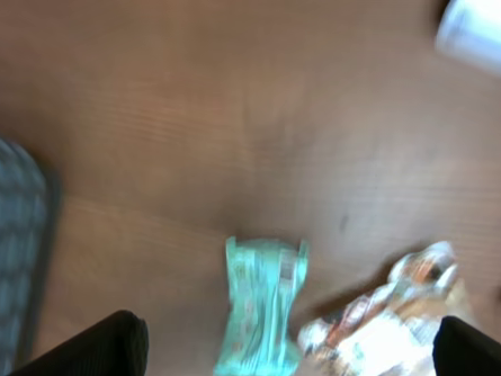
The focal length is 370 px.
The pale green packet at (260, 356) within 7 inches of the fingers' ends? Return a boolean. false
